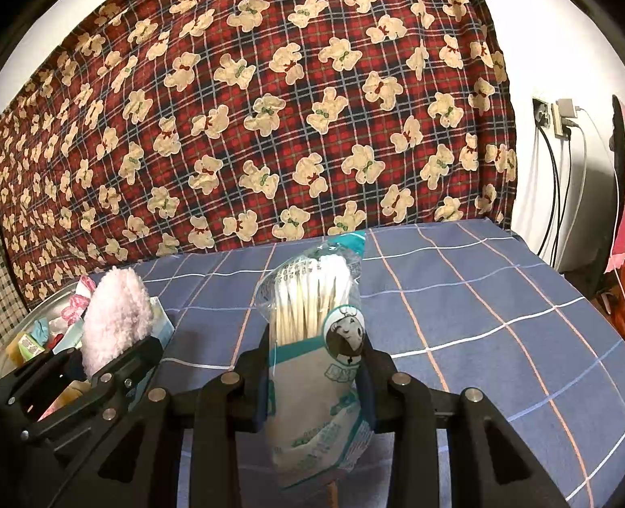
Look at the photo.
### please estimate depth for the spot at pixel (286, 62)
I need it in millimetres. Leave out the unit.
317

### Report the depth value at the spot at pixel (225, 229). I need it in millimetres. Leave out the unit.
459

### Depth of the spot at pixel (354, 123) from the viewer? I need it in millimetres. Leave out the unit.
374

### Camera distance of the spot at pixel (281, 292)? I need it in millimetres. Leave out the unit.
106

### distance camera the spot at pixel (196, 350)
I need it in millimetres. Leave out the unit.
222

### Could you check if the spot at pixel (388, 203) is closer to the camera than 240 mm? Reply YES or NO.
NO

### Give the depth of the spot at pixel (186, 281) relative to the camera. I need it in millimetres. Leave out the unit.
365

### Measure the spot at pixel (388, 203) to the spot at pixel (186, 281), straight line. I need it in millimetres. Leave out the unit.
376

